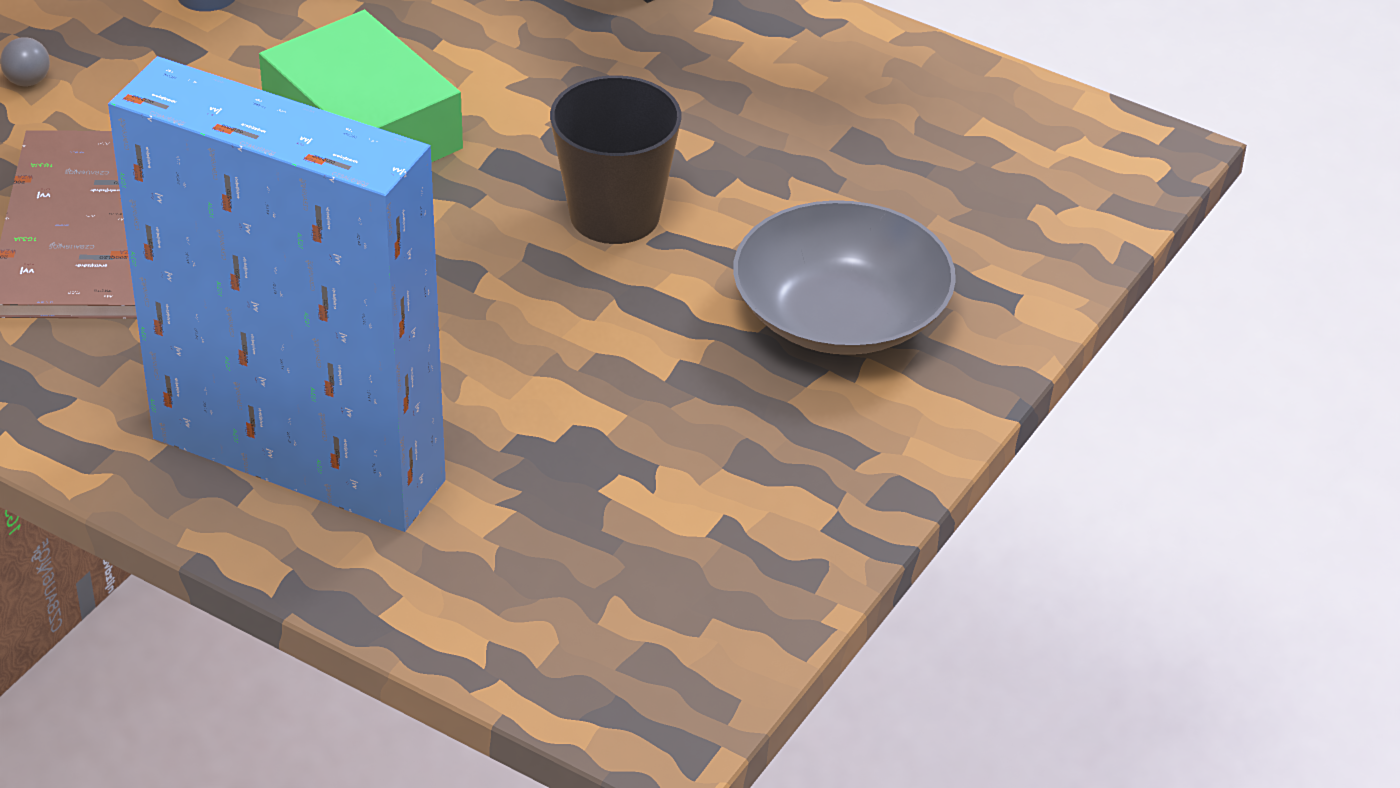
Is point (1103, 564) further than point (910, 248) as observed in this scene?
Yes

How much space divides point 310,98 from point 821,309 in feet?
1.302

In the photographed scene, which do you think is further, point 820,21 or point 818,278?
point 820,21

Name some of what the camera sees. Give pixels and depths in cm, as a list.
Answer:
- ball (24, 61): 219.4 cm

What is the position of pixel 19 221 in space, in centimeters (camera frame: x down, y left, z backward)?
(-11.9, 47.1, -208.6)

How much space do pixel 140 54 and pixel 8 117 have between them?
4.58 inches

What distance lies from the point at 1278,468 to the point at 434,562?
154.6 centimetres

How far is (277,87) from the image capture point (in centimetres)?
216.8

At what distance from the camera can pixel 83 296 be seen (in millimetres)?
2030

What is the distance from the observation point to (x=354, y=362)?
181.0 cm

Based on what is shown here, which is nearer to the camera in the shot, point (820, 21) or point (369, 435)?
point (369, 435)

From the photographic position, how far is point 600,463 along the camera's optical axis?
1942 mm

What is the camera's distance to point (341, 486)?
1.891 m

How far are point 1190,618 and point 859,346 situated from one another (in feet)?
3.819

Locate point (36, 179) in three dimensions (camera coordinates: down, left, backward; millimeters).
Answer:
(-151, 467, -2120)

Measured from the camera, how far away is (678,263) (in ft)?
6.858

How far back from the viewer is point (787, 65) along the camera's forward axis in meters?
2.262

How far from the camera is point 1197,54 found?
3.750 metres
